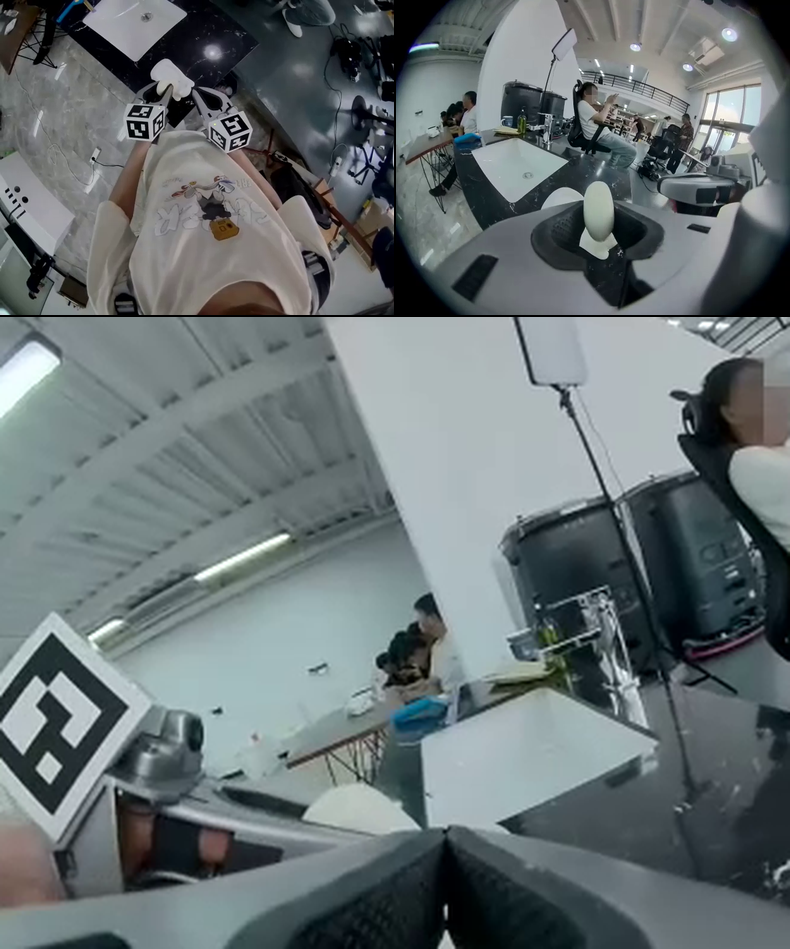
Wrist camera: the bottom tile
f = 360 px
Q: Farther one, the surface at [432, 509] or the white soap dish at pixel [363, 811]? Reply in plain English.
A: The more distant is the surface at [432, 509].
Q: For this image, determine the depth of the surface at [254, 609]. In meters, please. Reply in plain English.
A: 4.14 metres from the camera.
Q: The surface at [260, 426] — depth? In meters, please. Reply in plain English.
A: Somewhere near 2.53 metres.
